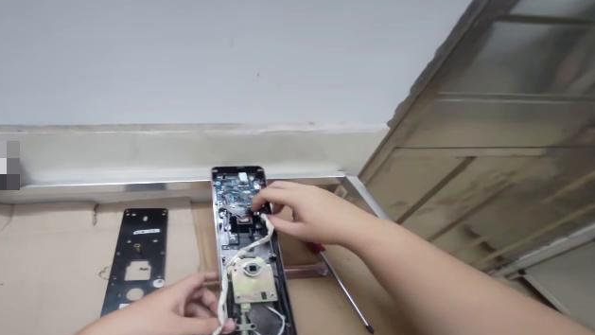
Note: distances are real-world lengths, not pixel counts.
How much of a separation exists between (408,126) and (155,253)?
0.477 m

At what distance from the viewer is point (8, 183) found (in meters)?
0.339

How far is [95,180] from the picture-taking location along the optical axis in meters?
0.381

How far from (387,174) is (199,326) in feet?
1.637

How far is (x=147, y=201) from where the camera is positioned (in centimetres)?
46.9

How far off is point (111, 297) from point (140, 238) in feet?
0.385

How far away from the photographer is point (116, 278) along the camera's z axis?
341 mm

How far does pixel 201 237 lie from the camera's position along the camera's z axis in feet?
1.462

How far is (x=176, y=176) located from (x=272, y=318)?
290 millimetres

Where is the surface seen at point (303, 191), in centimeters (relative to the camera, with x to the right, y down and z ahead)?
(0.5, 4.0, 37.2)

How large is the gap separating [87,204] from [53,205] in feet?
0.177

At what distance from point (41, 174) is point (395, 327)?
1.855 feet

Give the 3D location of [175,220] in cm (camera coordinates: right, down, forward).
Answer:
(-20.3, 11.6, 45.8)

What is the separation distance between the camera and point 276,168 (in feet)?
1.688

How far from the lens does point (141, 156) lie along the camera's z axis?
39.8cm

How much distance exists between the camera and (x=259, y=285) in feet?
1.086

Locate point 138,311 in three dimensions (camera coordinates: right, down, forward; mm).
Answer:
(-157, 192, 249)

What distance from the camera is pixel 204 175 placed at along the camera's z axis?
45.0 centimetres
